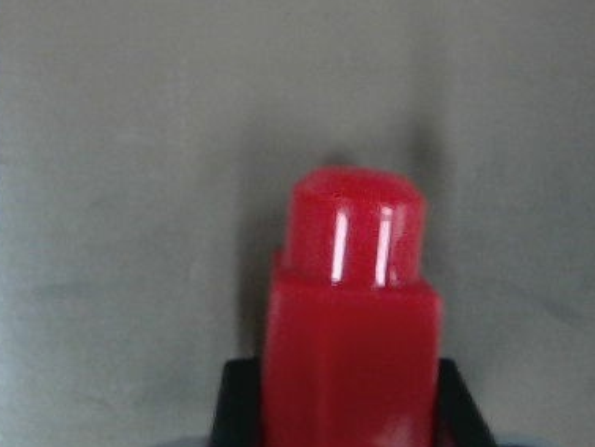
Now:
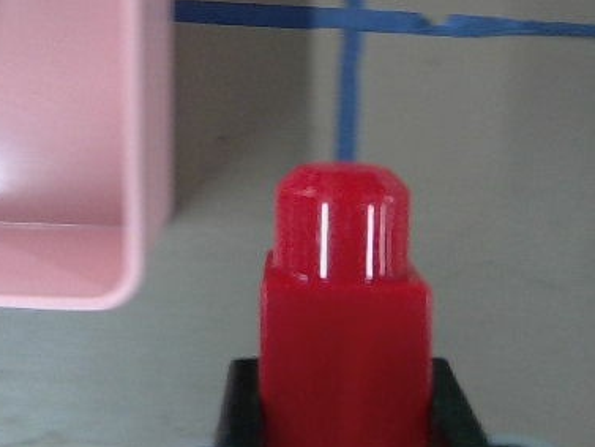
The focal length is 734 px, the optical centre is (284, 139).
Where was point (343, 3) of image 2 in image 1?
out of view
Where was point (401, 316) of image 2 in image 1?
moved
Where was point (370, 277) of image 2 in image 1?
moved
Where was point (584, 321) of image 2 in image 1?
[473, 316]
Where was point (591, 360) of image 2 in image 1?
[488, 390]
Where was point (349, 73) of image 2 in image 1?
out of view
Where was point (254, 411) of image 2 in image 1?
on the gripper
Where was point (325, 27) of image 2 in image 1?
out of view
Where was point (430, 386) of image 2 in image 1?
on the gripper
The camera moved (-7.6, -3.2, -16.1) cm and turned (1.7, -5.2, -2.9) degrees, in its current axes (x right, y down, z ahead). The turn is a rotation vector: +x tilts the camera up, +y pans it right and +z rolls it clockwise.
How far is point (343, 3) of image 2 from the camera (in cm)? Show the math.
Match in image 1: out of view, so can't triangulate
Estimated depth ~ 32.0 cm
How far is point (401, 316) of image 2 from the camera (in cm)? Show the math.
Match in image 1: it moved, so can't triangulate
Estimated depth ~ 13.3 cm
